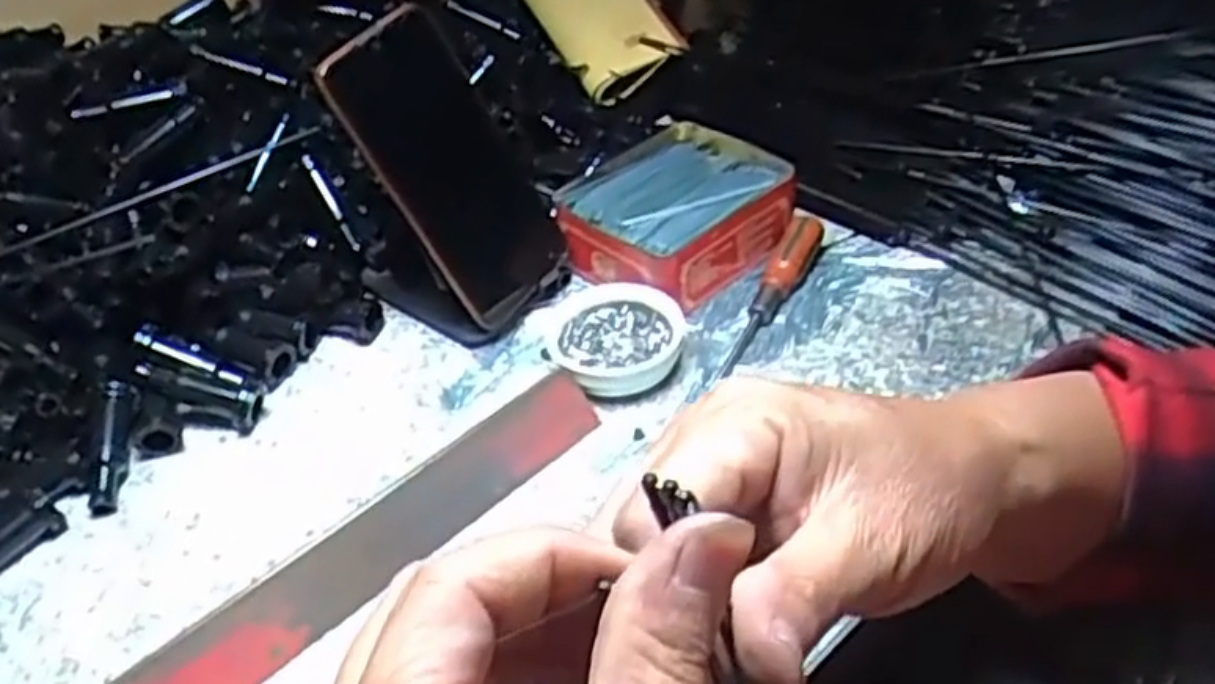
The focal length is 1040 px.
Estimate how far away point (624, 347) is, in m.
0.551
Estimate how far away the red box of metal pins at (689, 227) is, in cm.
62.6
